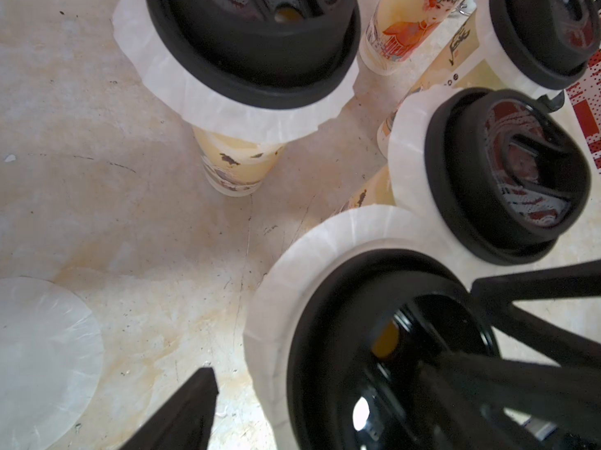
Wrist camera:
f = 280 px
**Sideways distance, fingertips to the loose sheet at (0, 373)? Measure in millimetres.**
Left by 218 millimetres.

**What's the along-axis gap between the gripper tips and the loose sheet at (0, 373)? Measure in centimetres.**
6.6 centimetres.

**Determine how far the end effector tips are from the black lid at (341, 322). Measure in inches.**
0.9 inches.

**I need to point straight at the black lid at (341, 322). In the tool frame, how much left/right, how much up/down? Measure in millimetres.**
Right by 9 millimetres and up by 20 millimetres.

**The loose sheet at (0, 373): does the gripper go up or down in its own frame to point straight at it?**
Down.

